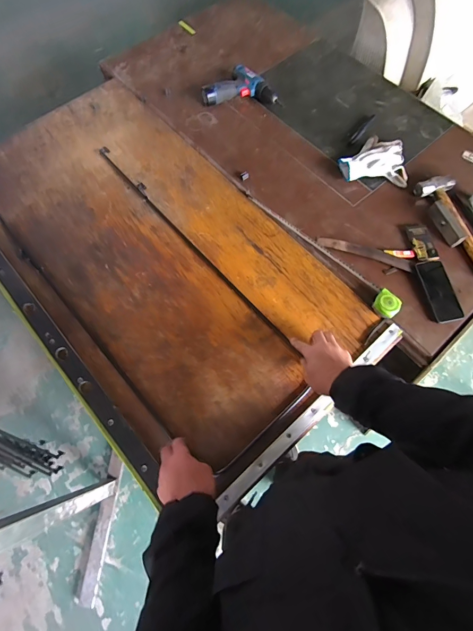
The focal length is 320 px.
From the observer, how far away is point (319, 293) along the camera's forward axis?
78.8 cm

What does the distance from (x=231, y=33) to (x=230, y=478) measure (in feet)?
4.58

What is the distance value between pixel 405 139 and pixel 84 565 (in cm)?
187.0

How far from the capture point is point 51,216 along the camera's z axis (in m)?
0.89

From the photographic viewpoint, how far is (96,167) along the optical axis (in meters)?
0.94

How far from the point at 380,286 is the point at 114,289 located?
0.67 metres

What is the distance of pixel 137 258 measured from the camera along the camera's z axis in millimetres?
837

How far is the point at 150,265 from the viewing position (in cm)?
83.0

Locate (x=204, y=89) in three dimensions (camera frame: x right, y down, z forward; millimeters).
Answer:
(-98, -692, 993)

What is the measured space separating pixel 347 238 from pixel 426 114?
54.2 centimetres

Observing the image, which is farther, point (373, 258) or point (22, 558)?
point (22, 558)

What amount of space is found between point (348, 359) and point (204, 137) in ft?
2.58

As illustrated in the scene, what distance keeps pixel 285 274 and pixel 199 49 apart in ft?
2.95

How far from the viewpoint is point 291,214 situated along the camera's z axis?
0.86 metres

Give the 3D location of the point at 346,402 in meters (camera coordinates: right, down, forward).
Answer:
(0.199, 0.157, 0.574)

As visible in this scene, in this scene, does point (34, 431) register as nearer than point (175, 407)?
No

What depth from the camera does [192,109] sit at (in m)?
1.01

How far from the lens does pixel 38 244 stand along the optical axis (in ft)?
2.80

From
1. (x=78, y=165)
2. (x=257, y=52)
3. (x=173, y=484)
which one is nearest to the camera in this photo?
(x=173, y=484)

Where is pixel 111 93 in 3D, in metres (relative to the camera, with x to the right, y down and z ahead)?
(-0.401, -0.709, 1.040)

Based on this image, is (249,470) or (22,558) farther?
(22,558)

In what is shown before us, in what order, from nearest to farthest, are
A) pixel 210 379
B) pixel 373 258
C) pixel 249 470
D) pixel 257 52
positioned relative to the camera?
pixel 249 470 < pixel 210 379 < pixel 373 258 < pixel 257 52

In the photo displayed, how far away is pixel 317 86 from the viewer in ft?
3.47
